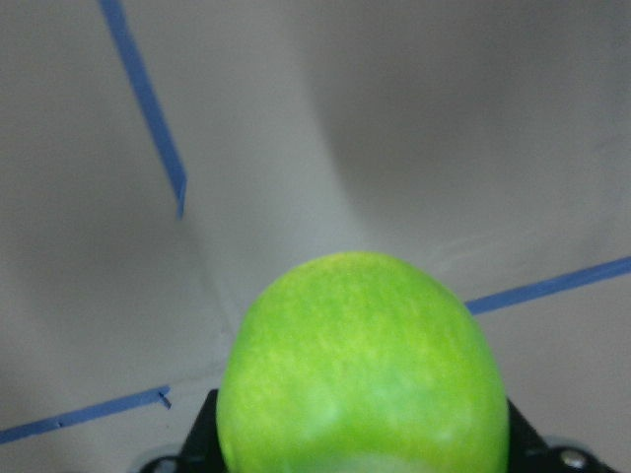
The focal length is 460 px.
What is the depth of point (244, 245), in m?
0.302
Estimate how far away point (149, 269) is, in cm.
30.9
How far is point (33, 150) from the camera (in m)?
0.286
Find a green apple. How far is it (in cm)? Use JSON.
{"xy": [362, 370], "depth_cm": 12.9}
